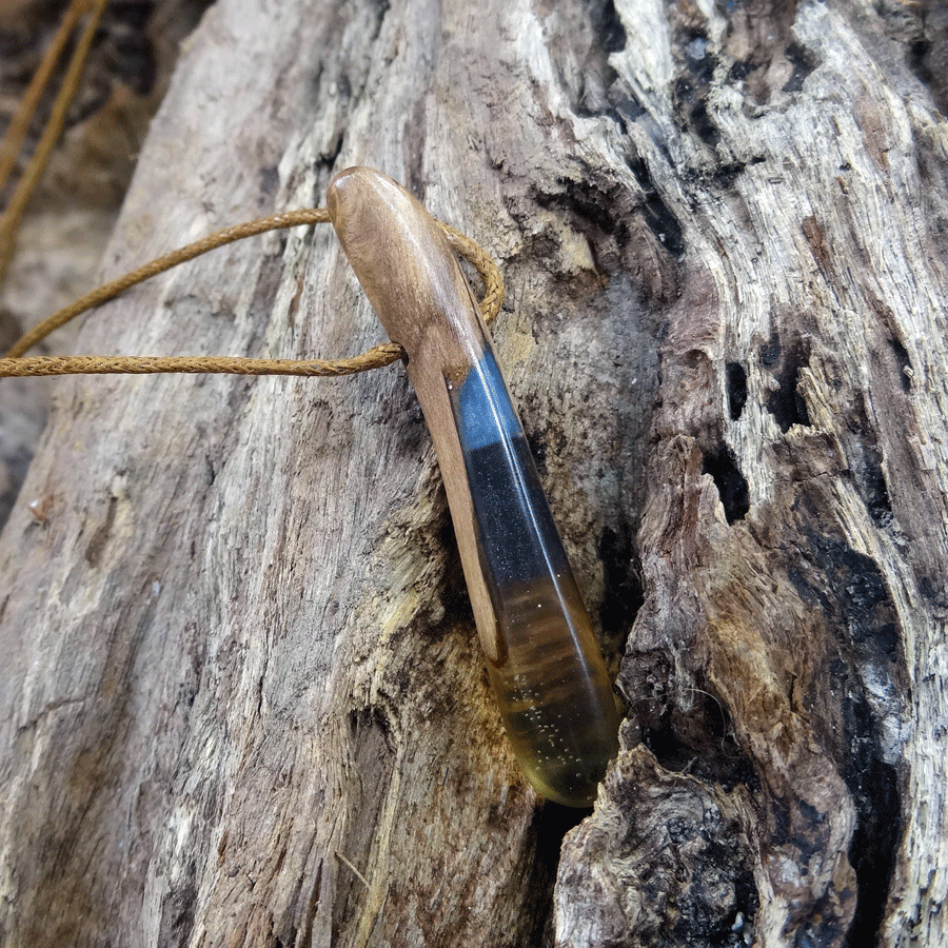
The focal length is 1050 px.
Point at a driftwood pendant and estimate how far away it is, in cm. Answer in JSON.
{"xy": [485, 494], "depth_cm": 9.5}
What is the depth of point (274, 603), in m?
0.103
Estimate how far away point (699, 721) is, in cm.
8.8
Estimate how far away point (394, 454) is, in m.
0.106
